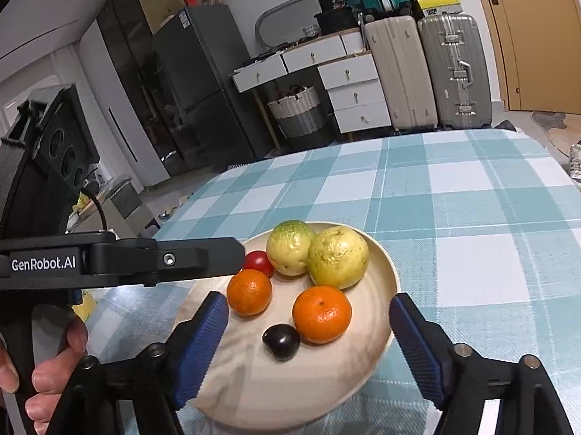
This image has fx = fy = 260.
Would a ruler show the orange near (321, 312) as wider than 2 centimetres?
yep
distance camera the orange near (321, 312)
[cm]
16.6
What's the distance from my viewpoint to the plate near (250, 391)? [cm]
16.4
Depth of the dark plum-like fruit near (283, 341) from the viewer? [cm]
17.0
